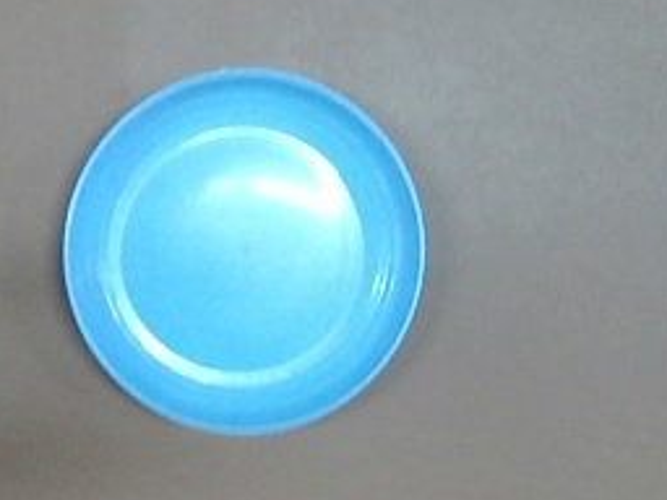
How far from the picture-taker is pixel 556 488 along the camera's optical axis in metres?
0.608

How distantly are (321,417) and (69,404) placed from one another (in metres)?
0.147

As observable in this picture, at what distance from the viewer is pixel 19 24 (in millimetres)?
551

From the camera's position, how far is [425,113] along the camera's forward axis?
58.5 centimetres

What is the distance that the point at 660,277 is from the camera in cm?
61.0

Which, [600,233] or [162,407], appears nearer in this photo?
[162,407]

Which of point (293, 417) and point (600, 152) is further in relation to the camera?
point (600, 152)

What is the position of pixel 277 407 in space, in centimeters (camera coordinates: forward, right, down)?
(56.4, -3.2, 8.9)

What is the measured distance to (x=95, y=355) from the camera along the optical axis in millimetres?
567

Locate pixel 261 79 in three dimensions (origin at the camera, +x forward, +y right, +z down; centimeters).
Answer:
(55.4, -4.0, -9.0)

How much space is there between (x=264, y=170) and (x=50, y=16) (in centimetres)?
14.2

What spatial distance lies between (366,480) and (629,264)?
19.7cm

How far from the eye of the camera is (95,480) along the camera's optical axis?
57.0 cm

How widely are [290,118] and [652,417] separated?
0.914 ft

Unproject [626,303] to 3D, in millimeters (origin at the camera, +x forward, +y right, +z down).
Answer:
(608, 169, 33)

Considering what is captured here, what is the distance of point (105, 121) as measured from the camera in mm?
560

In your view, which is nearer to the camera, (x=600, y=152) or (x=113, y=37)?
(x=113, y=37)

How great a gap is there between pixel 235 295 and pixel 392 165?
0.366ft

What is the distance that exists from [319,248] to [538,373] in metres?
0.150

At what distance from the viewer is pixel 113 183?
54.8cm

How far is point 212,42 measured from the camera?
566mm
